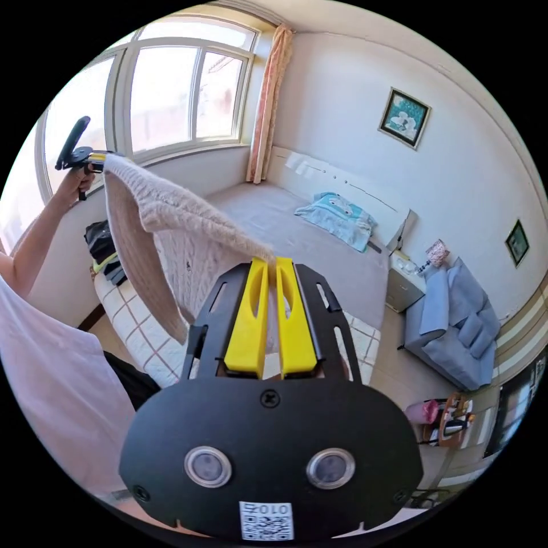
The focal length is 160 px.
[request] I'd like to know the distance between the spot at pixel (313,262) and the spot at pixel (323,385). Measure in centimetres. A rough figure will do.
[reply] Looks like 111 cm.
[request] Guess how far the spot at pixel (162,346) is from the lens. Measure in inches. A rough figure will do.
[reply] Roughly 23 in.
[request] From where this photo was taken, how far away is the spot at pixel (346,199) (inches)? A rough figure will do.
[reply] Looks like 62 in.
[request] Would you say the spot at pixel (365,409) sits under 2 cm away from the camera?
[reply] No.
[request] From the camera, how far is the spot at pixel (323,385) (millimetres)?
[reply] Around 48 mm.
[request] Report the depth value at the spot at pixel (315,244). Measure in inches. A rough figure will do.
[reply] Estimated at 49 in.
